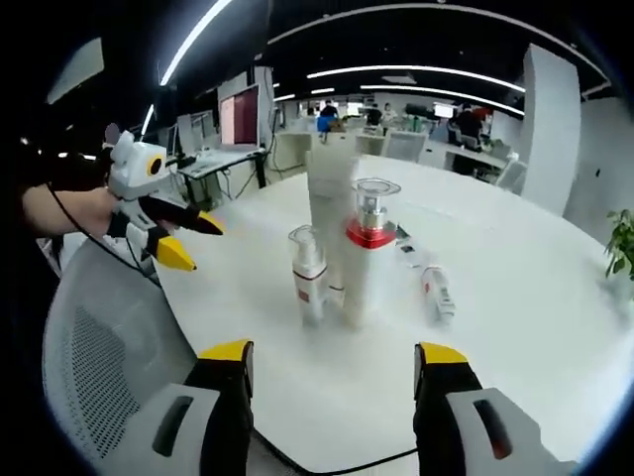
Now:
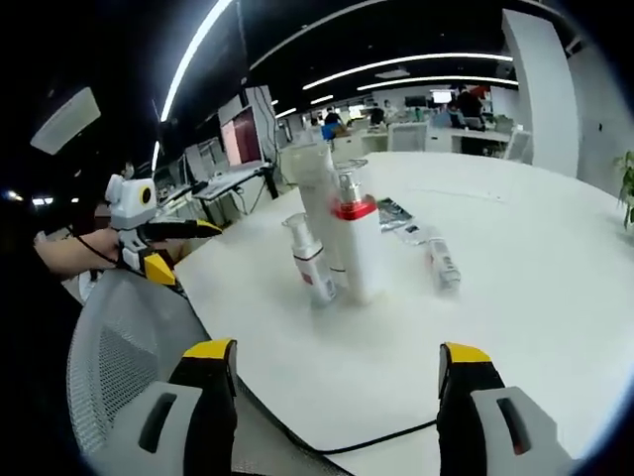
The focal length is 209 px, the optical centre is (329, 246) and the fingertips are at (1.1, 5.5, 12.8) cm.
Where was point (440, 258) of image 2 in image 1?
[437, 289]
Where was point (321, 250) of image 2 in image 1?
[325, 269]
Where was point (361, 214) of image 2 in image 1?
[380, 244]
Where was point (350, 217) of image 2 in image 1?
[368, 245]
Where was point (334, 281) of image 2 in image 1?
[329, 299]
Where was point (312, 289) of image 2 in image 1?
[307, 306]
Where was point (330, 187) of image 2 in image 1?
[350, 206]
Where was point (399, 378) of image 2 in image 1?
[390, 406]
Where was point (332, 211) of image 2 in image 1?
[347, 232]
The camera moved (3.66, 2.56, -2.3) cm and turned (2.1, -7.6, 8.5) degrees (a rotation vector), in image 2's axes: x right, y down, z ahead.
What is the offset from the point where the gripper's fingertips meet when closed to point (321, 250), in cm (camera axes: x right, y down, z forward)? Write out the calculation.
Same point in image 1: (325, 269)
Lens distortion: small
With the camera's turn undone = (325, 269) rotated by (-2.1, 7.6, -8.5) degrees = (357, 275)
Parallax in x = 357 - 321 = 36 px
Pixels from centre = 357 - 329 = 28 px
Depth = (focal length × move right - pixels from centre × move ahead) / parallax = (209 × 3.66 - 28 × (-2.3)) / 36 = (764.94 - (-64.4)) / 36 = 829.34 / 36 = 23.0 cm
Right of the camera = (x - centre x) × depth / focal length = (321 - 329) × 23.0 / 209 = -0.9 cm
Down from the camera = (y - centre y) × depth / focal length = (250 - 246) × 23.0 / 209 = 0.4 cm
Offset = (right, down, depth) - fingertips = (-0.9, 0.4, 23.0) - (1.1, 5.5, 12.8) = (-2.0, -5.1, 10.2) cm
Between the fingers? no
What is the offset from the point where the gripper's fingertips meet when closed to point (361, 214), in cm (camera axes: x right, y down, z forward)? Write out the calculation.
Same point in image 1: (380, 244)
Lens distortion: small
With the camera's turn undone = (380, 244) rotated by (-2.1, 7.6, -8.5) degrees = (410, 242)
Parallax in x = 410 - 361 = 49 px
Pixels from centre = 410 - 329 = 81 px
Depth = (focal length × move right - pixels from centre × move ahead) / parallax = (209 × 3.66 - 81 × (-2.3)) / 49 = (764.94 - (-186.3)) / 49 = 951.24 / 49 = 19.4 cm
Right of the camera = (x - centre x) × depth / focal length = (361 - 329) × 19.4 / 209 = 3.0 cm
Down from the camera = (y - centre y) × depth / focal length = (214 - 246) × 19.4 / 209 = -3.0 cm
Offset = (right, down, depth) - fingertips = (3.0, -3.0, 19.4) - (1.1, 5.5, 12.8) = (1.9, -8.5, 6.6) cm
Between the fingers? no
